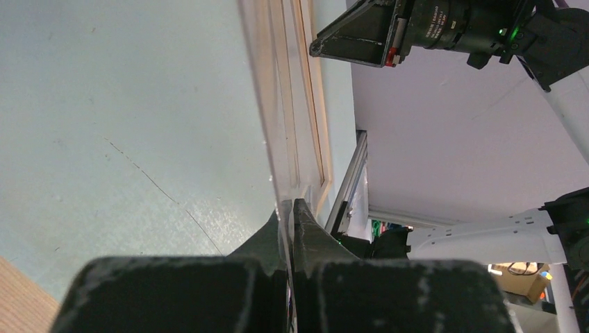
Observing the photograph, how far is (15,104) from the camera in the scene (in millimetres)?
114

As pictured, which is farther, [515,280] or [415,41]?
[515,280]

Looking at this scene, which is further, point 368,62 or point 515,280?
point 515,280

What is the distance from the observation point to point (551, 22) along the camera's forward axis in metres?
0.28

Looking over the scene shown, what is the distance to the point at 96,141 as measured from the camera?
5.67 inches

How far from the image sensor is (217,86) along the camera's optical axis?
0.22 m

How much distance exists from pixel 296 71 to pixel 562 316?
16.593ft

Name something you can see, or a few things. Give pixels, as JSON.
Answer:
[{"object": "clear pane", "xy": [267, 104]}]

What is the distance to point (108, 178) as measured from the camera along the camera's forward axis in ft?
0.50

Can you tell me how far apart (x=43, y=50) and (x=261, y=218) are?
0.22 meters

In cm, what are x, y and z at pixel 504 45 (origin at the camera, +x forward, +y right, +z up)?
(31.3, 22.0, 12.9)

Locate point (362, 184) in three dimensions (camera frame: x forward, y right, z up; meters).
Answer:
(0.771, 0.170, -0.045)

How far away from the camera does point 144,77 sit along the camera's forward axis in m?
0.16

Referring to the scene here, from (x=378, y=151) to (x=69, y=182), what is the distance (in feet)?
2.34

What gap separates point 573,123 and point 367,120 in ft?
1.39

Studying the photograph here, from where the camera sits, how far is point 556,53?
0.29m

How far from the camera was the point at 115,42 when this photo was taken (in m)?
0.15

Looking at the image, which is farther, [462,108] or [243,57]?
[462,108]
